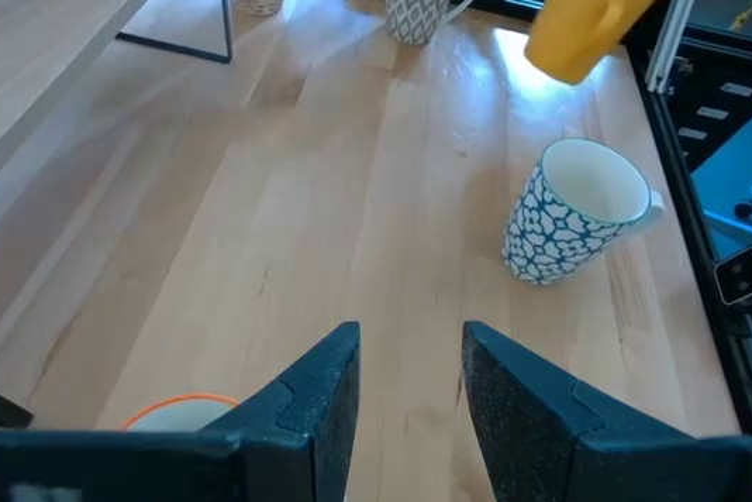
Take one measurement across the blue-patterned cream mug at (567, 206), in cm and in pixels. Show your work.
Real size ≈ 8.3 cm
Edge pixels: (539, 160), (597, 253)
Apparent size = sqrt((597 - 539)^2 + (253 - 160)^2) = 110 px
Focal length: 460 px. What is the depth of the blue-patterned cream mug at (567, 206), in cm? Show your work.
Distance from the camera = focal length * real size / apparent size = 460 * 8.3 / 110 = 34.7 cm
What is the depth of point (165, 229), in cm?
38.0
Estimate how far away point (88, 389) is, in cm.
30.3
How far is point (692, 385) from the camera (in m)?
0.374
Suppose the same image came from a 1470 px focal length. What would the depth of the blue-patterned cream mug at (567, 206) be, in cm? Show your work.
Distance from the camera = focal length * real size / apparent size = 1470 * 8.3 / 110 = 110.9 cm
